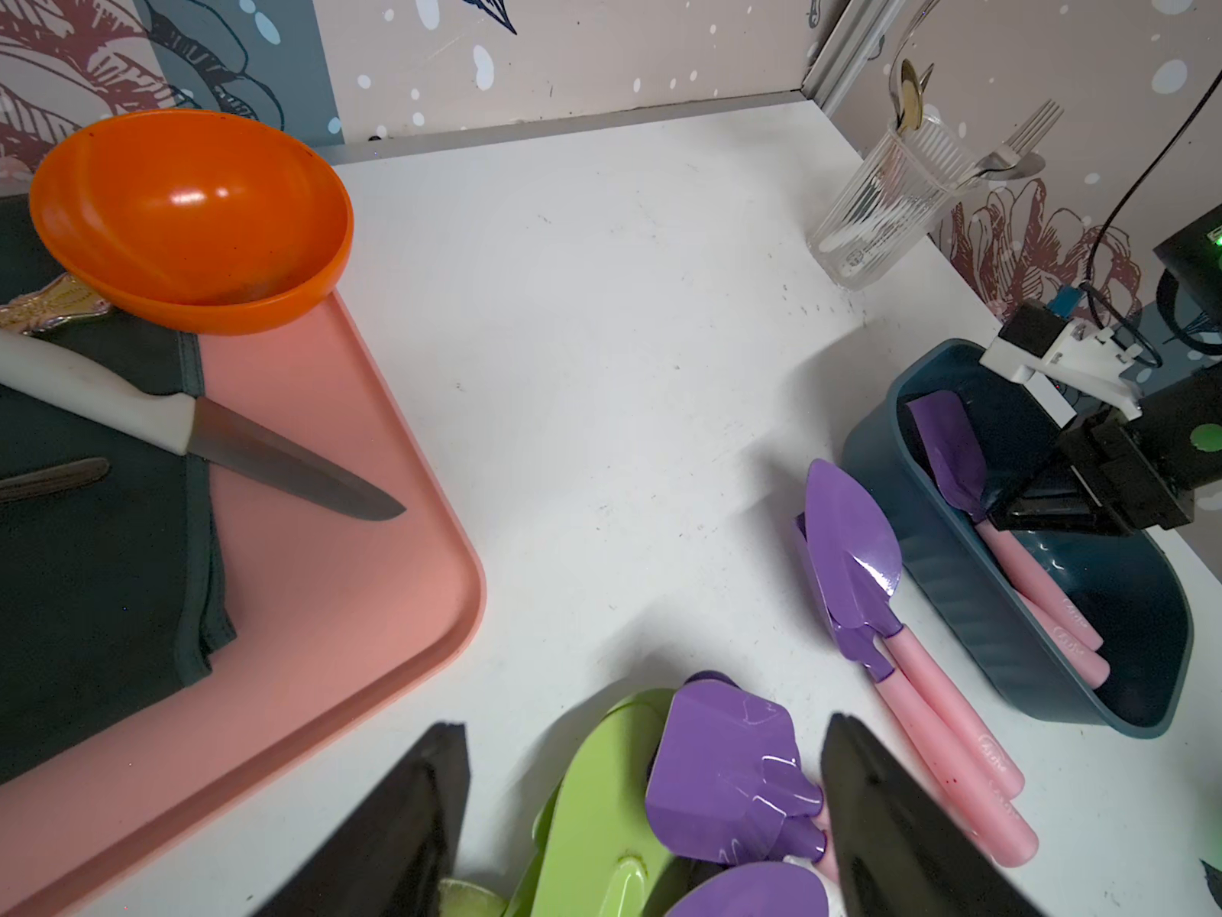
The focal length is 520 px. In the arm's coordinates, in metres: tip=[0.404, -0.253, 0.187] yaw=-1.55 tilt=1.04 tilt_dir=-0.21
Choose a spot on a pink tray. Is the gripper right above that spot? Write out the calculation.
Pink tray: at (353, 600)
Going straight down, the gripper lands at: (515, 756)
Error right in the picture ≈ -0.081 m
Error up in the picture ≈ 0.058 m
Picture right, in the arm's axes = (cos(yaw), sin(yaw)) = (cos(-1.55), sin(-1.55)) = (0.021, -1.000)
Picture up, in the arm's axes = (-sin(yaw), cos(yaw)) = (1.000, 0.021)
Move = error right × picture right + error up × picture up = -0.081 × (0.021, -1.000) + 0.058 × (1.000, 0.021) = (0.056, 0.082) m
Target = tip + move = (0.404, -0.253) + (0.056, 0.082) = (0.460, -0.171) m
Length of the move = √(0.056² + 0.082²) = 0.099 m
Lined up (within 0.02 m)? 0.099 ≥ 0.02, so no
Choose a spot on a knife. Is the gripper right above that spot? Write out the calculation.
Knife: at (185, 425)
Going straight down, the gripper lands at: (515, 756)
Error right in the picture ≈ -0.163 m
Error up in the picture ≈ 0.120 m
Picture right, in the arm's axes = (cos(yaw), sin(yaw)) = (cos(-1.55), sin(-1.55)) = (0.021, -1.000)
Picture up, in the arm's axes = (-sin(yaw), cos(yaw)) = (1.000, 0.021)
Move = error right × picture right + error up × picture up = -0.163 × (0.021, -1.000) + 0.120 × (1.000, 0.021) = (0.117, 0.166) m
Target = tip + move = (0.404, -0.253) + (0.117, 0.166) = (0.521, -0.087) m
Length of the move = √(0.117² + 0.166²) = 0.203 m
Lined up (within 0.02 m)? 0.203 ≥ 0.02, so no
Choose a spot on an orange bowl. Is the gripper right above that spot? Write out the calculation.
Orange bowl: at (190, 208)
Going straight down, the gripper lands at: (515, 756)
Error right in the picture ≈ -0.190 m
Error up in the picture ≈ 0.219 m
Picture right, in the arm's axes = (cos(yaw), sin(yaw)) = (cos(-1.55), sin(-1.55)) = (0.021, -1.000)
Picture up, in the arm's axes = (-sin(yaw), cos(yaw)) = (1.000, 0.021)
Move = error right × picture right + error up × picture up = -0.190 × (0.021, -1.000) + 0.219 × (1.000, 0.021) = (0.215, 0.195) m
Target = tip + move = (0.404, -0.253) + (0.215, 0.195) = (0.619, -0.058) m
Length of the move = √(0.215² + 0.195²) = 0.290 m
Lined up (within 0.02 m)? 0.290 ≥ 0.02, so no
